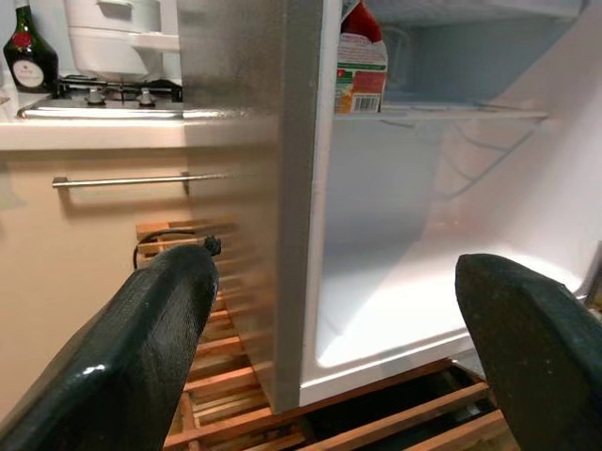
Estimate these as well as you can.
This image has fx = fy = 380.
Q1. Identify the one closer to the camera: the spot at pixel 400,378 or the spot at pixel 79,53. Answer in a sentence.
A1. The closer one is the spot at pixel 400,378.

Q2. How much distance separates the camera from the spot at pixel 131,307? Tell me briefly.
A2. Roughly 66 millimeters from the viewpoint.

Q3. Report the depth difference of the spot at pixel 541,106 with respect to the spot at pixel 286,56. Tell me briefly.
A3. Roughly 264 millimeters farther from the camera.

